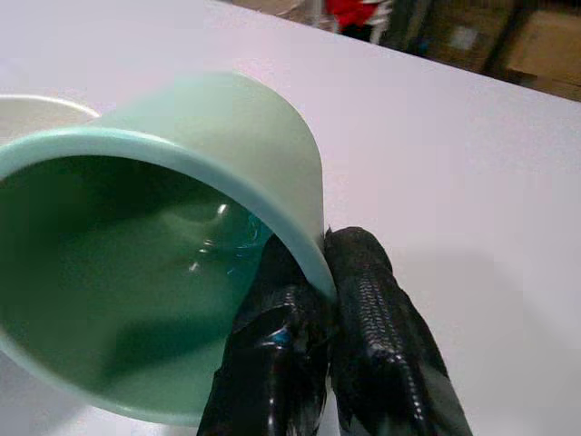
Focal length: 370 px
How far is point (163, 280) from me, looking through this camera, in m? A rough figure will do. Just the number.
0.13
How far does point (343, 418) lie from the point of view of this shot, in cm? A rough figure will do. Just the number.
6
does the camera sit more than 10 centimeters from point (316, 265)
no
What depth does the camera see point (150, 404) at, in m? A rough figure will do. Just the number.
0.09
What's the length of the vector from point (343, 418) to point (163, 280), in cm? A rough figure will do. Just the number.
9
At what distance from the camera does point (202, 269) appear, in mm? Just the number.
141
